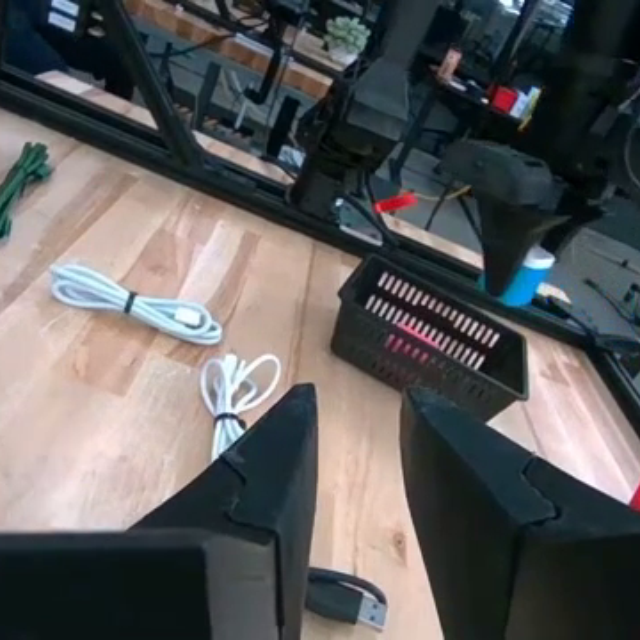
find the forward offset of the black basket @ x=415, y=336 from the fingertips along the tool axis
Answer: about 293 mm
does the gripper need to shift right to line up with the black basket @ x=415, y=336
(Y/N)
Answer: Y
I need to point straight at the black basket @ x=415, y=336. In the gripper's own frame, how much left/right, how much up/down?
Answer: right: 61 mm, down: 106 mm
